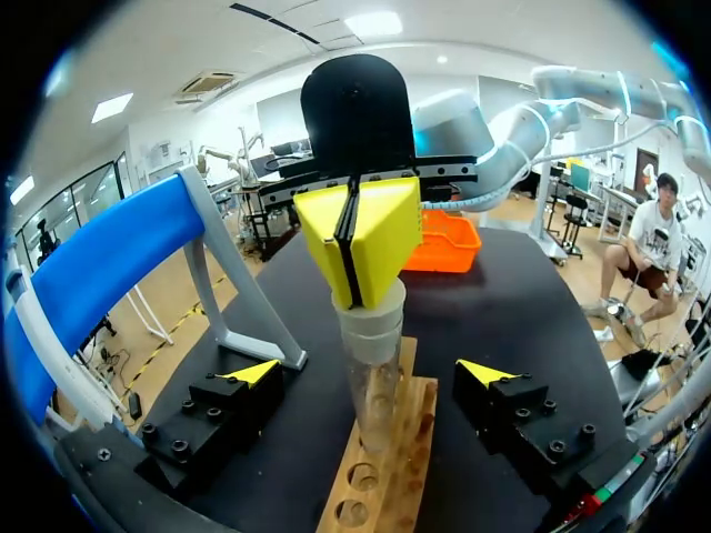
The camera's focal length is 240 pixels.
What's the camera depth reading for pixel column 230, row 342 in cm? Just the number.
=> 31.5
Which has the larger depth value, pixel column 544, row 339 or pixel column 247, row 97?
=> pixel column 247, row 97
Give me the depth of pixel column 346, row 77. (Unit: cm) Just the number.
=> 10.3
Any idea how far pixel column 346, row 77 is from pixel column 406, row 112 in cm? Just the number.
=> 4.4
